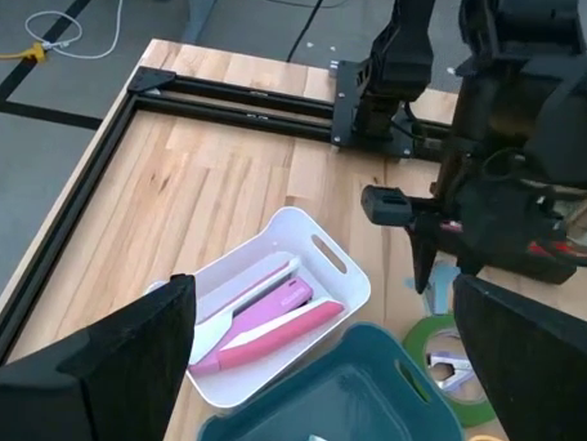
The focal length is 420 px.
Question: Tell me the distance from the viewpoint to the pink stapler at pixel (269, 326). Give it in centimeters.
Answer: I'd say 43.4 centimeters.

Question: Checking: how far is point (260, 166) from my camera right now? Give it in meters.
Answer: About 0.609 meters from the camera.

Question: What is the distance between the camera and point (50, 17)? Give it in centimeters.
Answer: The depth is 220.0 centimeters.

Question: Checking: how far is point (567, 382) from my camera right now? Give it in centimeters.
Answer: I'd estimate 6.9 centimeters.

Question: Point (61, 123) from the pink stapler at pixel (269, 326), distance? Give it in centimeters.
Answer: ~172.6 centimeters

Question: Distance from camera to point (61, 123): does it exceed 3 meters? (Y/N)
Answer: N

